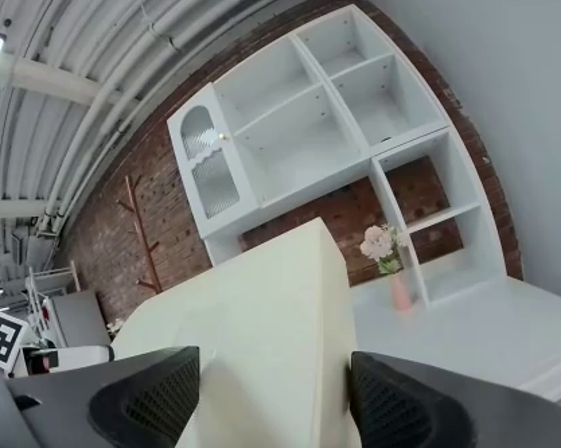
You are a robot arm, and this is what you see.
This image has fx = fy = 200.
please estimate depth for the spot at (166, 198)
About 53.8 inches.

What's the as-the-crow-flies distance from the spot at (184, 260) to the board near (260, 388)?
I get 55.2 inches.

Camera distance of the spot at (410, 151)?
About 24.5 inches from the camera.

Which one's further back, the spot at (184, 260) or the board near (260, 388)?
The spot at (184, 260), it's more distant.

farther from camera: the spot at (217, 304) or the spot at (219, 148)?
The spot at (219, 148) is the more distant one.

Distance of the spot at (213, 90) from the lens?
Around 32.4 inches.

